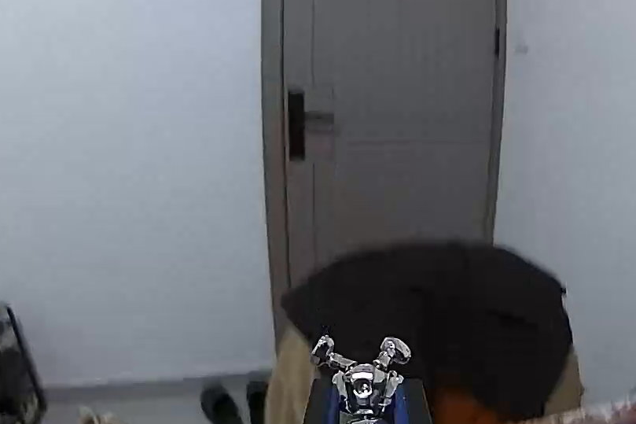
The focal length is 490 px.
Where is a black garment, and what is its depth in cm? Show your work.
Pixel: (483, 323)
Edges: (326, 266), (567, 358)
Size in pixels = sqrt((567 - 326)**2 + (358 - 266)**2) = 258 px
True size ~ 43.4 cm
Distance = focal length * true size / size in pixels = 490 * 43.4 / 258 = 82.4 cm
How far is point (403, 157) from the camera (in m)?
1.704
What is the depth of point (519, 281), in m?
0.801
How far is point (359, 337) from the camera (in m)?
0.703
